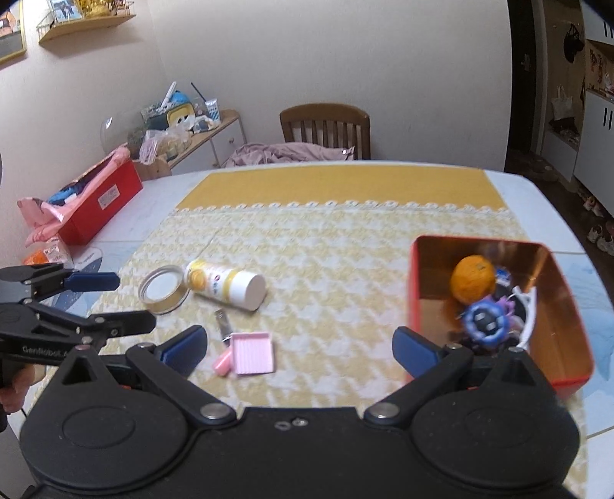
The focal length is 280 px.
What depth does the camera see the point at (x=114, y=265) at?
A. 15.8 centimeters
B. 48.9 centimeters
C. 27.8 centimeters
B
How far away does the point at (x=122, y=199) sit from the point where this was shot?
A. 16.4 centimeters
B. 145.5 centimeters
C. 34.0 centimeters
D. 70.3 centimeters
D
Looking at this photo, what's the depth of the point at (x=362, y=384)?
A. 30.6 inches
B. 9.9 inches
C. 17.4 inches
B
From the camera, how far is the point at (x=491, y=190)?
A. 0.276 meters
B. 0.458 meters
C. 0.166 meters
B
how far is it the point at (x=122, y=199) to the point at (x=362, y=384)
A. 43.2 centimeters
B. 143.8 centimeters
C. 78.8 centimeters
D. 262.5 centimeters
C
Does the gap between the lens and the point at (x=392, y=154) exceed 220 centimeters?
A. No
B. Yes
A
